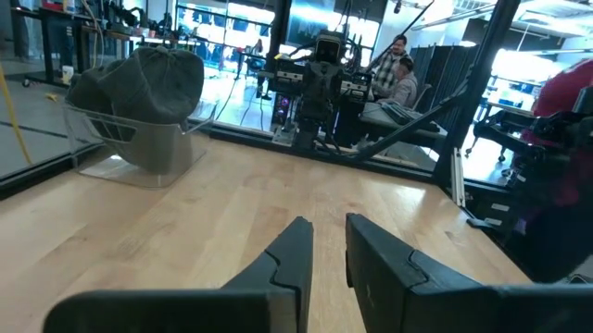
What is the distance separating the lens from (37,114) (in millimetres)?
3065

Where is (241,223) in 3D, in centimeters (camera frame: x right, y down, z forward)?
(-8.2, 7.7, 43.0)

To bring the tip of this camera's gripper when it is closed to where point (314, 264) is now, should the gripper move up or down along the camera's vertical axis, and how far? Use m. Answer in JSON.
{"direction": "down", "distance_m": 0.100}

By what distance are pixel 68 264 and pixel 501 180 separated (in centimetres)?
96.9

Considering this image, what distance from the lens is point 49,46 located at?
3837 mm

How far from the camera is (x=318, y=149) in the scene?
785 millimetres

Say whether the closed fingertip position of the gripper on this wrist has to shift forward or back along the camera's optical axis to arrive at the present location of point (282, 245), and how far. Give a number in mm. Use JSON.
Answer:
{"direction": "back", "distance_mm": 31}

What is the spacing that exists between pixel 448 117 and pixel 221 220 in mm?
616

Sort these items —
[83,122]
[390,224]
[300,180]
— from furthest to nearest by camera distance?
[300,180]
[390,224]
[83,122]

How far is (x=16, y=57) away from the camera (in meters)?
4.262

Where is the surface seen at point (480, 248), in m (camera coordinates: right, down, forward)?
(0.309, 0.134, 0.506)

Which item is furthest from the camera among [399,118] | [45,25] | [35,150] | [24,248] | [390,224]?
[45,25]

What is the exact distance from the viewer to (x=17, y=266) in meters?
0.283

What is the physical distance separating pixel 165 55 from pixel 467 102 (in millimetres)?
648

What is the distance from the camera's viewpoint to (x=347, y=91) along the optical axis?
576 millimetres

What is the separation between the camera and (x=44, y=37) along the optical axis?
12.332 ft

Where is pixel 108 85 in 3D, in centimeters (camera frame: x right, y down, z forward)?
(-27.3, -12.1, 42.7)

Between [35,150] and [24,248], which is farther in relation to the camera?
[35,150]

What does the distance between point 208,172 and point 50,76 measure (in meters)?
4.797

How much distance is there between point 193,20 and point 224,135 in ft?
14.106

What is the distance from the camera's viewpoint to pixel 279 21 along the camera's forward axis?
1.081m

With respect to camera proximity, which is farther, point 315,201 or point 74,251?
point 315,201

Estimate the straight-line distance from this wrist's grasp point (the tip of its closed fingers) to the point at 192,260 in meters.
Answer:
0.278

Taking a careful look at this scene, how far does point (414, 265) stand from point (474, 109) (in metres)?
0.761

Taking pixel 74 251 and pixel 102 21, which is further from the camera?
pixel 102 21

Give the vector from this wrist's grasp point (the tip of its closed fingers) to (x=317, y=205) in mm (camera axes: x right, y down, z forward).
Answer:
(22, 44, 418)

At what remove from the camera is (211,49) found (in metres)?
4.382
